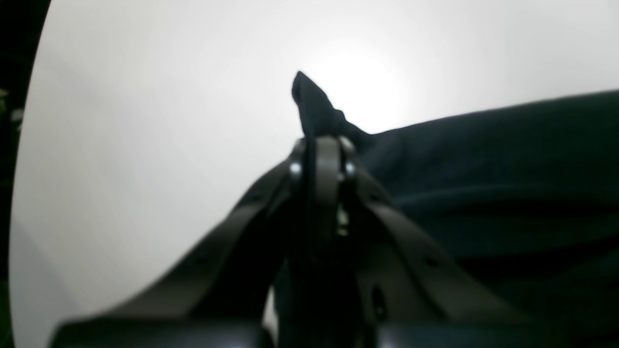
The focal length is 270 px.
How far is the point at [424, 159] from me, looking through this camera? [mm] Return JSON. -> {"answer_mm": 157}
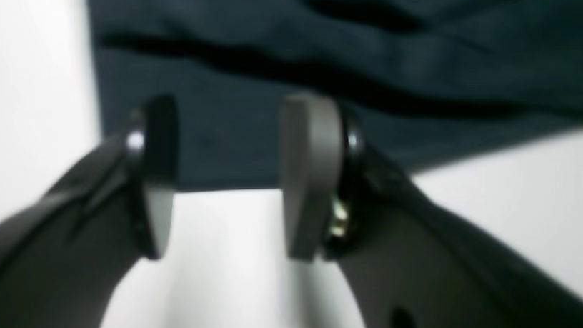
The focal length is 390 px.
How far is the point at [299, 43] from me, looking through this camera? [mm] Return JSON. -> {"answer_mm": 152}
